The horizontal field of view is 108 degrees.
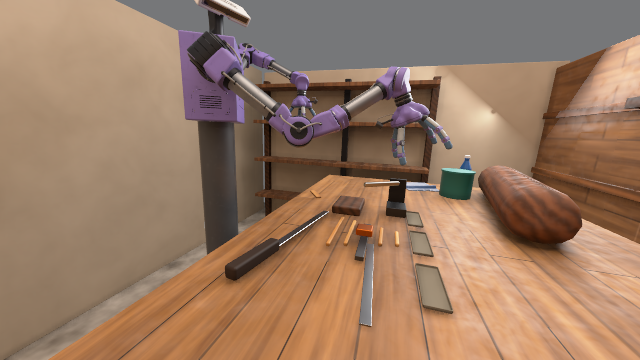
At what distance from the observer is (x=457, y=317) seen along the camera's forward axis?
0.45m

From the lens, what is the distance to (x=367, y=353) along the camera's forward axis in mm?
366

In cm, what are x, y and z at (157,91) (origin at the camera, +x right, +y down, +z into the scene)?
(-115.8, -63.0, 166.6)

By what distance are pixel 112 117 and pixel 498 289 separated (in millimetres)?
1981

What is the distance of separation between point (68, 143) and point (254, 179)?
183.5 cm

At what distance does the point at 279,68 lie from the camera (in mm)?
1465

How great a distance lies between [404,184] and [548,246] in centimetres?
49.3

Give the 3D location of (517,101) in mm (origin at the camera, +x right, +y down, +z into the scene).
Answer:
(1674, -665, 1982)

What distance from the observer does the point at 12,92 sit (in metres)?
1.04

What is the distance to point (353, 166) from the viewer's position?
2.25 meters

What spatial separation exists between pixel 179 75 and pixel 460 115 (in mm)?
2398

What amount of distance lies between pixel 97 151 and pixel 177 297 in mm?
1397

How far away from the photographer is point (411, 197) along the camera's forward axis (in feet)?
4.21

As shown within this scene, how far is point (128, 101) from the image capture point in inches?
58.68

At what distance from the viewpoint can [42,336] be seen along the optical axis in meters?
1.20

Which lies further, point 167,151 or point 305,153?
point 305,153

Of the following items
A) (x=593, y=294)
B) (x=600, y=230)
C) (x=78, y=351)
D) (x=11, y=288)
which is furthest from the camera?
(x=11, y=288)

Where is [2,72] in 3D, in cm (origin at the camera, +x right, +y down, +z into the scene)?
(-136.3, -46.2, 100.4)

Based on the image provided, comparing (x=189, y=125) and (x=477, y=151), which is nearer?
(x=189, y=125)

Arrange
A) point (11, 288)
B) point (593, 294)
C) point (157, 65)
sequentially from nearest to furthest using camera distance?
point (593, 294) → point (11, 288) → point (157, 65)

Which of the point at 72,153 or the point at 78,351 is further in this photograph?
the point at 72,153

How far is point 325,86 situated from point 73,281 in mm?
2212

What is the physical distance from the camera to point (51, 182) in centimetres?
118.2
